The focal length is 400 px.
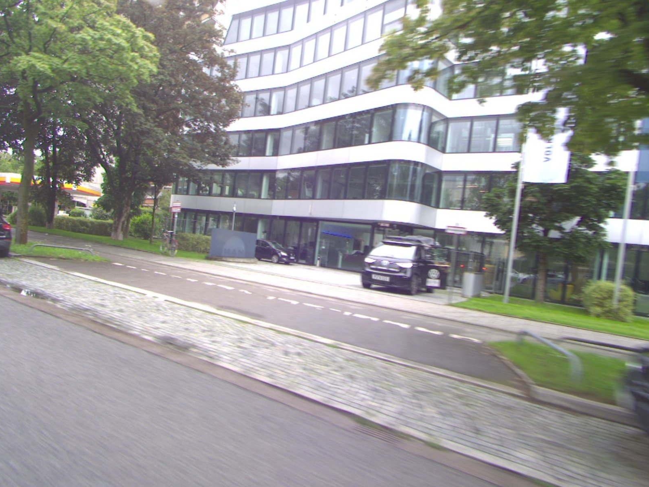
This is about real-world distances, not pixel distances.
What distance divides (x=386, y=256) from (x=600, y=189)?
936 cm

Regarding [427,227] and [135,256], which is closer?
[135,256]

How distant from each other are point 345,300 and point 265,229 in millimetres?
22712

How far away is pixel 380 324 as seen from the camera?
27.2 feet

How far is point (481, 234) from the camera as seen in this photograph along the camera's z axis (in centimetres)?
2339

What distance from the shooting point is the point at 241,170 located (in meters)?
32.5

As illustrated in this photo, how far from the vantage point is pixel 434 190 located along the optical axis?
25.1m

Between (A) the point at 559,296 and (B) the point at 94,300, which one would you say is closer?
(B) the point at 94,300

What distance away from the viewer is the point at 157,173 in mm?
22568

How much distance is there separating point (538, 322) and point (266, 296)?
23.1ft

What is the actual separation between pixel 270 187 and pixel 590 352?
3303 cm

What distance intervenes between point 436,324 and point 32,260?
39.9 feet

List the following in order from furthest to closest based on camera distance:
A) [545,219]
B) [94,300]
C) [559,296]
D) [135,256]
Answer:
[559,296]
[545,219]
[135,256]
[94,300]

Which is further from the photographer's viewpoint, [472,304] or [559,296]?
[559,296]

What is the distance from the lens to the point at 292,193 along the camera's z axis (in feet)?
104

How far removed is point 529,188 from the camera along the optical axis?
55.2 feet

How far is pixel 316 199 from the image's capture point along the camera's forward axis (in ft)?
90.5

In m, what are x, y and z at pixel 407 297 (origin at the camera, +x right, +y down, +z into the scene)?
(2.59, 1.63, 12.63)

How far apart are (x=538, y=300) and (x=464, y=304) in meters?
7.53

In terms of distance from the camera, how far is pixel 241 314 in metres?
7.91

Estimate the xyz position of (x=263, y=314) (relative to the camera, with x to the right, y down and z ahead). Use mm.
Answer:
(-1270, 1426, 8252)

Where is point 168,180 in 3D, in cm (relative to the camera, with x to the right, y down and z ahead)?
(-909, -352, 2303)

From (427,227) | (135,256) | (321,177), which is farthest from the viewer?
(321,177)
